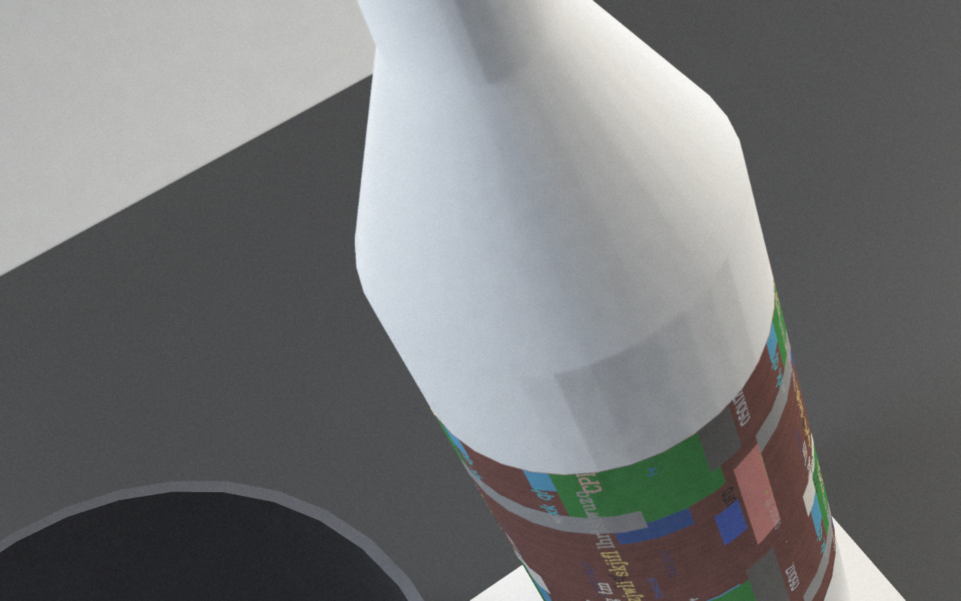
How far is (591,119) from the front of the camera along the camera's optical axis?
275 mm

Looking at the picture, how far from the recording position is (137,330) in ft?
1.914

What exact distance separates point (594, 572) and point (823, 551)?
2.79 inches

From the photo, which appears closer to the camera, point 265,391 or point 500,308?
point 500,308

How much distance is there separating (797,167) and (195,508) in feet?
0.765

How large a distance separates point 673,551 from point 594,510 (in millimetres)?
26

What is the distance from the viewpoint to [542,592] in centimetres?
39.7

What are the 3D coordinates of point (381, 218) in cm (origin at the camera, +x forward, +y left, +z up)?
(29.6, 1.8, 1.4)

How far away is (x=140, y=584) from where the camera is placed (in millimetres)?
451

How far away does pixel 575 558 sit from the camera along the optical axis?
356 mm

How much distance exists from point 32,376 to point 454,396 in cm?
31.2

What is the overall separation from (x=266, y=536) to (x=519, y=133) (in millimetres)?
189

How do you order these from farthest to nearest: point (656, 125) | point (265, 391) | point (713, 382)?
point (265, 391), point (713, 382), point (656, 125)

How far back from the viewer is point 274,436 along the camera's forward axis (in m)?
0.540

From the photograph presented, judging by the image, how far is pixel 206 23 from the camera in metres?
2.129

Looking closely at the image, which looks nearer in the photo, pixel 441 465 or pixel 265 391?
pixel 441 465

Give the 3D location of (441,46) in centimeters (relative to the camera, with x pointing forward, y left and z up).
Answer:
(25.9, 0.6, 3.9)

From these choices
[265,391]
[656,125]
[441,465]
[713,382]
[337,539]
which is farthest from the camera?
[265,391]

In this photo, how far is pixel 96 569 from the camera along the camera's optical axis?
1.444 ft

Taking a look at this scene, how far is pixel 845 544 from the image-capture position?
461 millimetres

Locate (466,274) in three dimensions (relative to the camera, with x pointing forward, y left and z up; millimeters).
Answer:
(286, 2, 4)

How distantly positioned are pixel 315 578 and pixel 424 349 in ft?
0.514
